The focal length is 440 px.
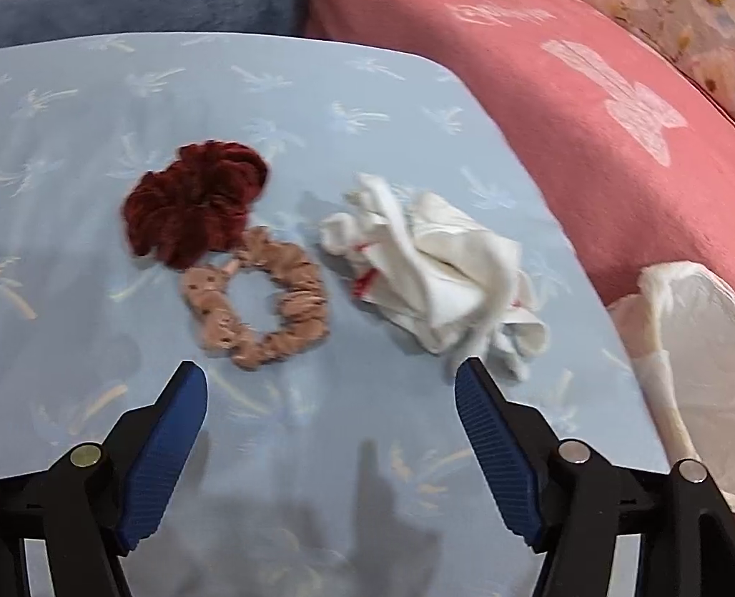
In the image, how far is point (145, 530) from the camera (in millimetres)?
68

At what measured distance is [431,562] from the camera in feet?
0.573

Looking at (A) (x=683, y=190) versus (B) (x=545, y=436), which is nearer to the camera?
(B) (x=545, y=436)

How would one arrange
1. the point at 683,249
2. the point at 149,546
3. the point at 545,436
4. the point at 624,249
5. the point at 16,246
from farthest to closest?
the point at 624,249, the point at 683,249, the point at 16,246, the point at 149,546, the point at 545,436

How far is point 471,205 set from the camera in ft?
1.014

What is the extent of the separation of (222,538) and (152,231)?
0.147m

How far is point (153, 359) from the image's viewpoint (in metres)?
0.186

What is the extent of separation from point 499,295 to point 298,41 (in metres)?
0.325

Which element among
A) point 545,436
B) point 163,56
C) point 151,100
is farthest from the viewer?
point 163,56

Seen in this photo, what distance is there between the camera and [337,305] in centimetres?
23.1

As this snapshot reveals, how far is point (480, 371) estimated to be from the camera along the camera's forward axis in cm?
11.2

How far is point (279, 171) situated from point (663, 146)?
45.1 centimetres

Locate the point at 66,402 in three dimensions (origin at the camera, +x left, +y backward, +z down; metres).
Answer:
(0.134, -0.161, 0.051)

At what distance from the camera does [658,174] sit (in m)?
0.377

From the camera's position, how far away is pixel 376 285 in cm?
22.7

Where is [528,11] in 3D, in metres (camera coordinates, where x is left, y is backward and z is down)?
(-0.262, -0.543, -0.434)

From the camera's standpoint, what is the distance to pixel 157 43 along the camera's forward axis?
31.0 cm

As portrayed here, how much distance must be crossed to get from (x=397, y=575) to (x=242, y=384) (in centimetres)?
11.3

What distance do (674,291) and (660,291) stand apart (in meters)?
0.104

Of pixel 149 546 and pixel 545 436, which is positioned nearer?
pixel 545 436

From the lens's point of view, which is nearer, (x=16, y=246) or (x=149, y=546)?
(x=149, y=546)

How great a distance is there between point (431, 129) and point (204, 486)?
31.0 centimetres

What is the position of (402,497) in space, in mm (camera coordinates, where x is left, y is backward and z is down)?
(-17, -188, 92)
